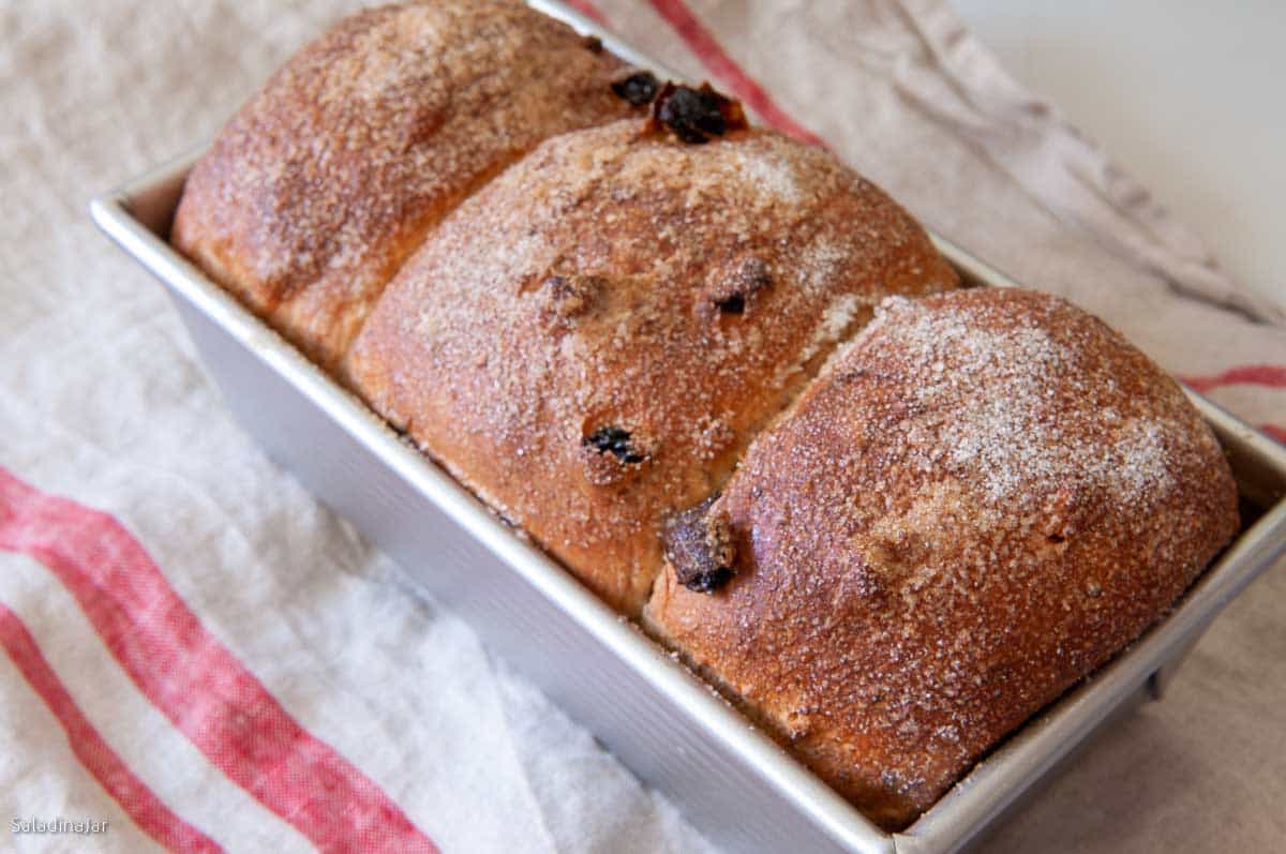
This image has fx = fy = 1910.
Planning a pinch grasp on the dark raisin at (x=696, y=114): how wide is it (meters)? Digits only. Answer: 0.012
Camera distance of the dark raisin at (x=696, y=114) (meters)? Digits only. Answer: 0.388
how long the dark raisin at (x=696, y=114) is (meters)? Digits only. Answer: 0.019
